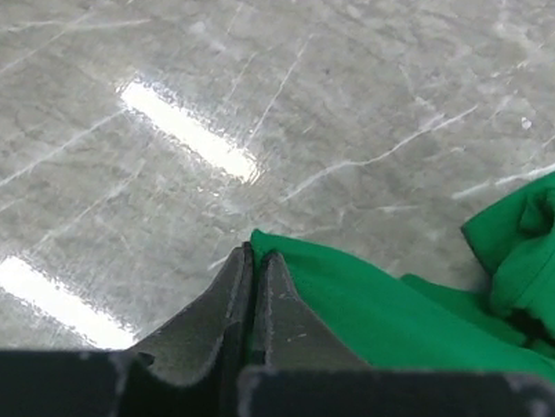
Identify whichever of the spot at x=340, y=196 and the spot at x=152, y=336 lies farther from the camera. Format: JSON Answer: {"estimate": "spot at x=340, y=196"}
Compute the depth of the spot at x=465, y=340 in camera coordinates. Measure in cm. Format: JSON Answer: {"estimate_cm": 27.7}
please estimate depth for the spot at x=410, y=354
Measure in cm. Format: JSON Answer: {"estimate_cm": 27.0}
